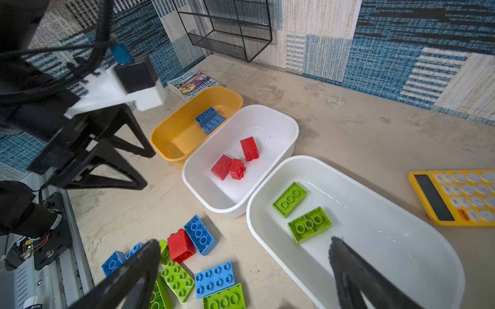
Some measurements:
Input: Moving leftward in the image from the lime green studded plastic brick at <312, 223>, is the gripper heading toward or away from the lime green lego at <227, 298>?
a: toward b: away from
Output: a
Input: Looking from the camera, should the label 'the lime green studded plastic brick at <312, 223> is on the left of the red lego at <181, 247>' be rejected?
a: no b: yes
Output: b
